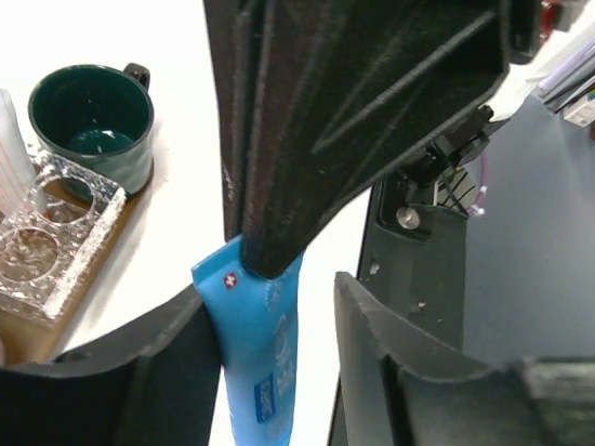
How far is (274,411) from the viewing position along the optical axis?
0.499ft

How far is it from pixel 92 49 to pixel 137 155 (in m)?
0.231

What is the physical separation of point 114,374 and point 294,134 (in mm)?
52

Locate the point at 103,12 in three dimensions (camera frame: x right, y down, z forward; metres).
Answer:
(-0.232, -0.252, 0.507)

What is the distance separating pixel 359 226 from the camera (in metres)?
0.493

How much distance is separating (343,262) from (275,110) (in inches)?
15.39

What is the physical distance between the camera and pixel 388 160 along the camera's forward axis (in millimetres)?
108

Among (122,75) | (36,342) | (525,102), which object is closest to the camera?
(36,342)

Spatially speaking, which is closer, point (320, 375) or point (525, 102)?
point (320, 375)

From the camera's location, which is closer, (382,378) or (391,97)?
(382,378)

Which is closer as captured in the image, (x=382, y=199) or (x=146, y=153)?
(x=146, y=153)

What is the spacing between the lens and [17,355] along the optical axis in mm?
311

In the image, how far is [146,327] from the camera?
0.091 metres

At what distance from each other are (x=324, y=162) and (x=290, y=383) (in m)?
0.091

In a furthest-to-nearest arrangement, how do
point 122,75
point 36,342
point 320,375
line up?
point 320,375, point 122,75, point 36,342

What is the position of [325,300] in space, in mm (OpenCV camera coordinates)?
(29, 80, 441)

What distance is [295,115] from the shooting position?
81 mm

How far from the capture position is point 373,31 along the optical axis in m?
0.085

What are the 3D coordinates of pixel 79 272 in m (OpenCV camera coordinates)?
(-0.152, 0.034, 0.294)

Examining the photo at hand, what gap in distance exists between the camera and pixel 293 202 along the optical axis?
9.6cm

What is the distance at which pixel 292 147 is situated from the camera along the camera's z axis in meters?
0.086

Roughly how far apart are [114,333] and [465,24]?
0.097 metres

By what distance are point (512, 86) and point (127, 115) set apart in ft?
1.140
